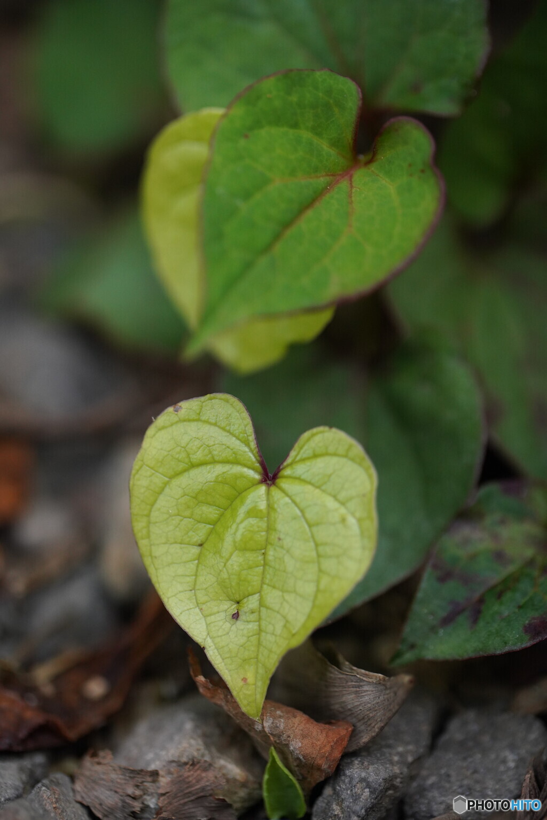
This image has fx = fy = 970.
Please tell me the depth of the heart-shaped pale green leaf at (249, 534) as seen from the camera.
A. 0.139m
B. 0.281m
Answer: A
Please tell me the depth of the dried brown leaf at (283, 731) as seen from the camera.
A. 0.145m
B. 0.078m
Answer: A
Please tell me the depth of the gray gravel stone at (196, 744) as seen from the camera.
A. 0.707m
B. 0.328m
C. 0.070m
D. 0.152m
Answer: D
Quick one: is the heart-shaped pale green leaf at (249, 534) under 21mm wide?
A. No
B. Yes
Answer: A
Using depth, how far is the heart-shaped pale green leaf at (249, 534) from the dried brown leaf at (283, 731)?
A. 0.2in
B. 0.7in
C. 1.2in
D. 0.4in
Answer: C
